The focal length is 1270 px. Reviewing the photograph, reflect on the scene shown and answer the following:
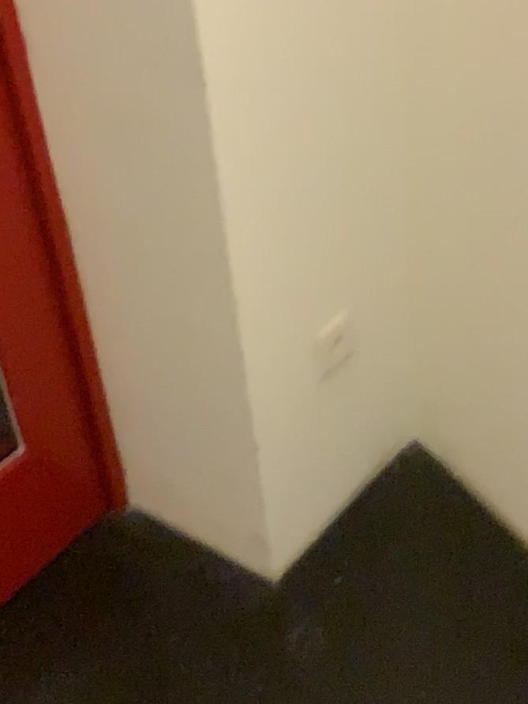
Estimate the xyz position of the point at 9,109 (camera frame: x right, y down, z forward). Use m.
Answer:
(-0.34, -0.32, 1.70)

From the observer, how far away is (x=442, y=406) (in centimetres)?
212

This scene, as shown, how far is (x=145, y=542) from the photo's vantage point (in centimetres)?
211

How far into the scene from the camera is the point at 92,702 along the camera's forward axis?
1897 mm

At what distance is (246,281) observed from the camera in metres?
1.69

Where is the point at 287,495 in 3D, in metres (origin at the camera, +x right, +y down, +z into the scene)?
(0.04, 0.22, 1.97)

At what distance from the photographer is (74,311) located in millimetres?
1931

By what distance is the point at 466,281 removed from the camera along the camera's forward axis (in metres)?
1.89

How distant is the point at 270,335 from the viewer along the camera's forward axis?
70.0 inches

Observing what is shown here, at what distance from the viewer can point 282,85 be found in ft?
5.21

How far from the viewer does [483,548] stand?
2039 mm

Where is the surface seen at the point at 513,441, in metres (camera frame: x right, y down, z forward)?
(0.38, 0.14, 1.94)
